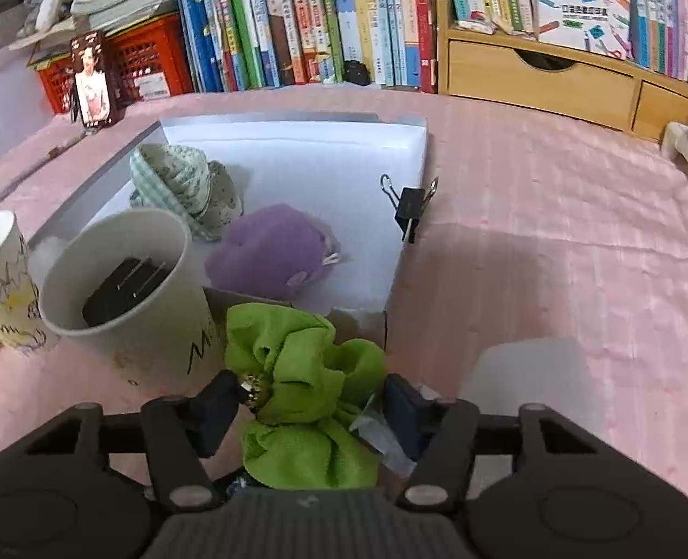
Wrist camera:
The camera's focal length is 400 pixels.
What distance is the spot at x=121, y=355 from the camera at? Tell me briefly. Answer: In this image, the depth of the spot at x=121, y=355 is roughly 14.3 cm.
What distance is the spot at x=362, y=423 from the camera at? Tell me briefly. Answer: In this image, the depth of the spot at x=362, y=423 is roughly 12.4 cm.
What distance is the spot at x=274, y=388 from the camera at? Tell me briefly. Answer: In this image, the depth of the spot at x=274, y=388 is roughly 12.3 cm.
What distance is the spot at x=1, y=163 from the camera at? Tell me briefly. Answer: In this image, the depth of the spot at x=1, y=163 is roughly 51.1 cm.
What distance is the spot at x=589, y=358 from the camera at? Tell me briefly. Answer: In this image, the depth of the spot at x=589, y=358 is roughly 19.8 cm.
What distance is the spot at x=242, y=337 from the camera at? Tell me briefly. Answer: In this image, the depth of the spot at x=242, y=337 is roughly 13.6 cm.
